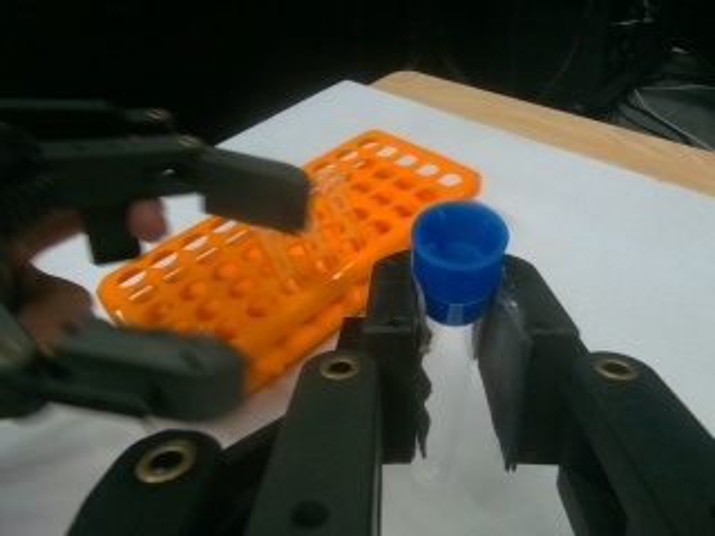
At what distance from the camera does point (566,50) appear? Use cm. Round it.
138 centimeters
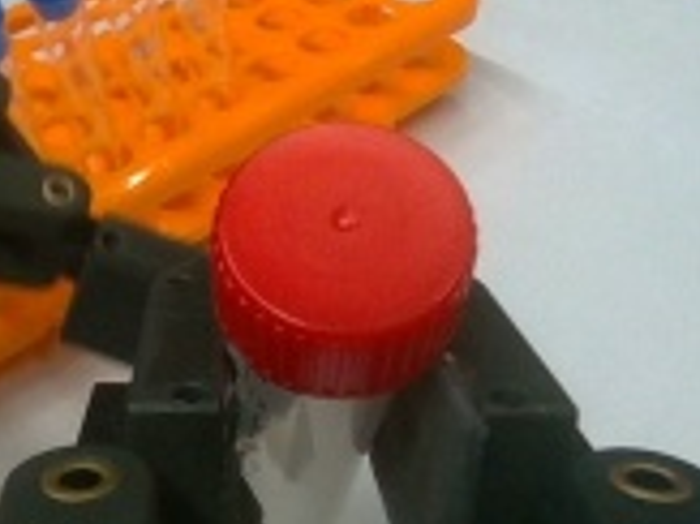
At what distance from the camera does point (126,57) appear? Use cm. Round it.
32 centimeters
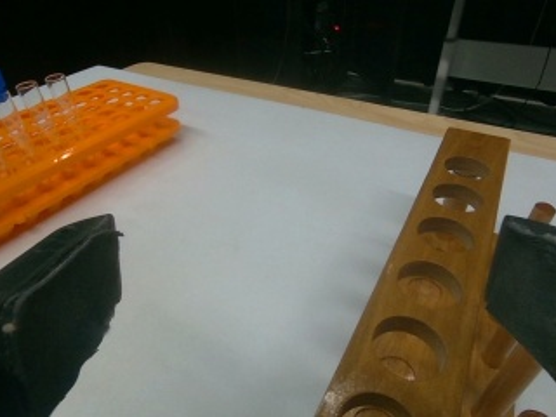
At what distance from the camera does point (386,115) appear? Use cm. Round it.
49 centimeters
